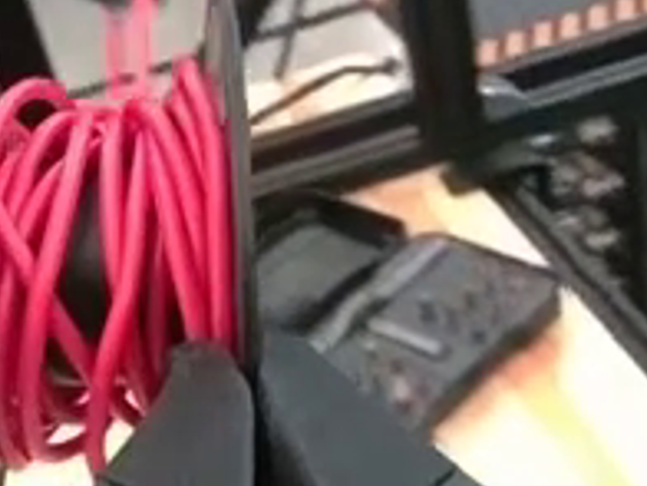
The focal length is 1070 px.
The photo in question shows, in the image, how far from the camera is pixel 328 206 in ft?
2.192

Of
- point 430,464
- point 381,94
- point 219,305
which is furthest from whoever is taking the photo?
point 381,94

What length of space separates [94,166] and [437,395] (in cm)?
40.8

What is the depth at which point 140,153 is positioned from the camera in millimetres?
121

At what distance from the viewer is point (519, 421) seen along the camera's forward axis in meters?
0.517

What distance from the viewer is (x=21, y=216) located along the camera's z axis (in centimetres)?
11.9

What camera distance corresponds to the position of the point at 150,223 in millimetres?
118

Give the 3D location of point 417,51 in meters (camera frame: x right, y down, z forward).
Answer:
(0.055, -0.117, 0.663)

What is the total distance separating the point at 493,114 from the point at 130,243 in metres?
0.600

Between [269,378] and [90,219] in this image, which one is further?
[90,219]

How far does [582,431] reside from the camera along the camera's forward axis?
50.6 centimetres

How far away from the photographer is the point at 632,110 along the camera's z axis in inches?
28.23

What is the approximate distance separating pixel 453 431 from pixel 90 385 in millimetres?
416

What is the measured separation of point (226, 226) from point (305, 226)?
551mm

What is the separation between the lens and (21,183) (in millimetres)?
121

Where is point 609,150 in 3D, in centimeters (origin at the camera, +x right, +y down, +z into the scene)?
(18.6, -6.2, 74.7)

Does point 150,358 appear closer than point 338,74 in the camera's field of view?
Yes

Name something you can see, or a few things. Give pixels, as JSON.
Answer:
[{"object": "red cord spool", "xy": [77, 272]}]
